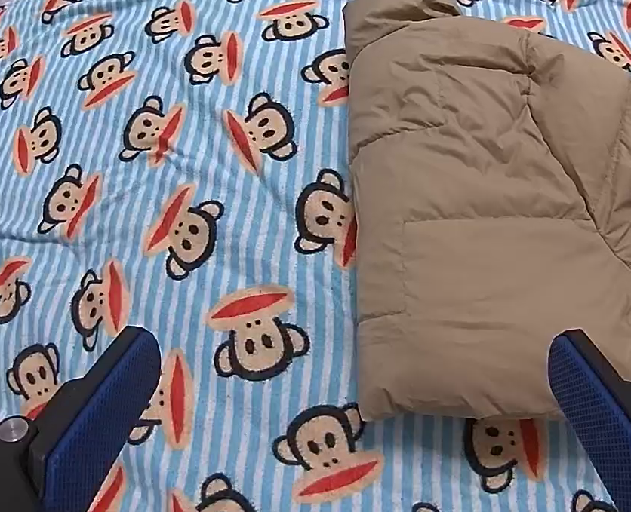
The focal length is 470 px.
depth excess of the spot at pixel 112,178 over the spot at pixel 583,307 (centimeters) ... 18.2
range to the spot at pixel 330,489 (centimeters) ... 33.0
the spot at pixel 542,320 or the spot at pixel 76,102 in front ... spot at pixel 542,320
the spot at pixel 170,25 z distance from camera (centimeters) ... 52.5
